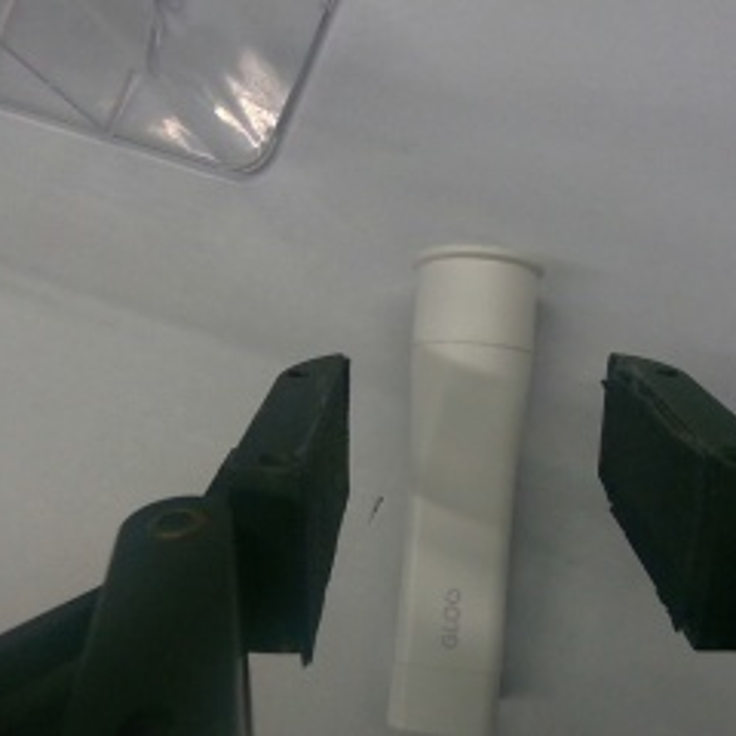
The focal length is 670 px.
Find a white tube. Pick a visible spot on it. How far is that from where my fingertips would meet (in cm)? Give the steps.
Where the fingertips would meet: at (471, 406), depth ≈ 11.2 cm
White tube: at (467, 495), depth ≈ 13.1 cm
Forward = object depth - fingertip depth = 13.1 - 11.2 = 1.9 cm
Right of the fingertips ≈ 0.1 cm
Down from the fingertips ≈ 1.9 cm
Straight-line distance = √(forward² + right² + down²) = √(1.9² + 0.1² + 1.9²) = 2.7 cm
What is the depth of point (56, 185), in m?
0.170
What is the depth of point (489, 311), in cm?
13.2
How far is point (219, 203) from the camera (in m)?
0.163
